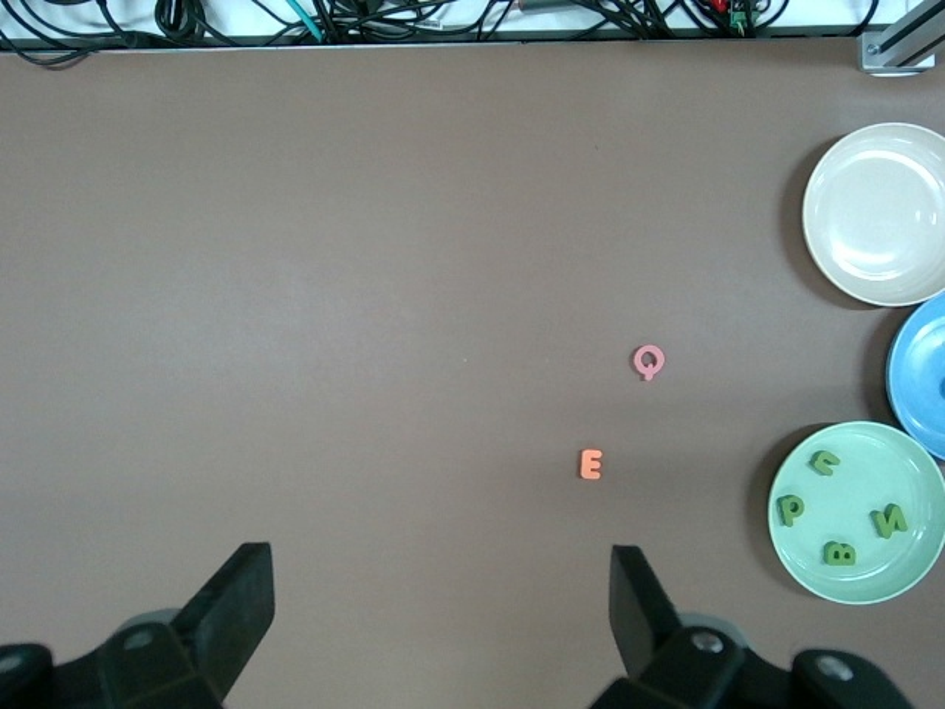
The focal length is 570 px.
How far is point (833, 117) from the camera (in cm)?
64.0
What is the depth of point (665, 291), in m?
0.636
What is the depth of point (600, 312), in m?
0.635
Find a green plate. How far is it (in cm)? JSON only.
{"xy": [907, 476], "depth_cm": 62.9}
